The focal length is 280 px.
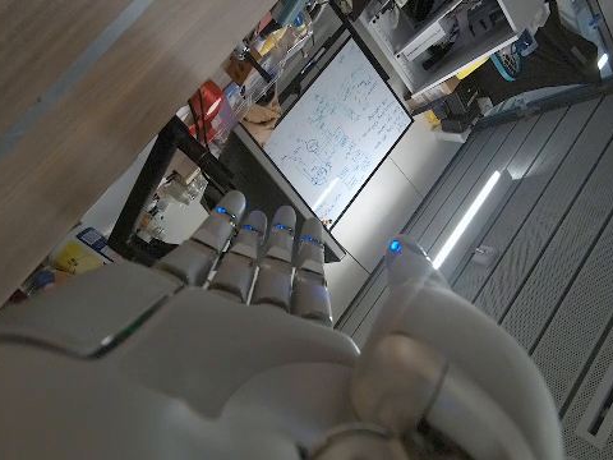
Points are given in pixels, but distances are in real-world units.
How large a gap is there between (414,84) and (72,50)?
277.2 centimetres

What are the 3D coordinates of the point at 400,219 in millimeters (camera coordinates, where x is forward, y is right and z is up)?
(2809, 962, 101)

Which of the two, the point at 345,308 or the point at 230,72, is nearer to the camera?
the point at 230,72

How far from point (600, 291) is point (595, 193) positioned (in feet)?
2.13

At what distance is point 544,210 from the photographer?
1.80 meters

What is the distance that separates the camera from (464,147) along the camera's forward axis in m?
2.91

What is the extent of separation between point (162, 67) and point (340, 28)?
7.845 ft

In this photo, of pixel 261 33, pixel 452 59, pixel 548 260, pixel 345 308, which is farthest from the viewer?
pixel 345 308

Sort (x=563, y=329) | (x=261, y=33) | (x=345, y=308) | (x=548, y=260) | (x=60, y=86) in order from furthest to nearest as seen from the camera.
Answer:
(x=345, y=308) → (x=548, y=260) → (x=563, y=329) → (x=261, y=33) → (x=60, y=86)

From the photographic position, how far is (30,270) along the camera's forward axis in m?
0.44

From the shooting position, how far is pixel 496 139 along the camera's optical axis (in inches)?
102.00

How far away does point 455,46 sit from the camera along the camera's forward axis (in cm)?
209.6

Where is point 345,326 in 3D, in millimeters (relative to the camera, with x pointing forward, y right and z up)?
(2544, 364, -815)

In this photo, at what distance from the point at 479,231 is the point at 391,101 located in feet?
4.17

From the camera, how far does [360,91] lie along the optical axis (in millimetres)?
2384

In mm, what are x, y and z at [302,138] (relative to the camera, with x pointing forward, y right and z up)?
(2262, -26, 666)

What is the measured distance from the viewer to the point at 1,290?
0.41 metres

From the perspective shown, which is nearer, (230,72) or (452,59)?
(230,72)

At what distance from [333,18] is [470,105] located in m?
1.36

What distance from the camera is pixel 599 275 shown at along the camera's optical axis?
1.34 m

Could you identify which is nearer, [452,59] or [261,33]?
[261,33]

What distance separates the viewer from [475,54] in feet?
6.07

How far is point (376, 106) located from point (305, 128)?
2.232ft
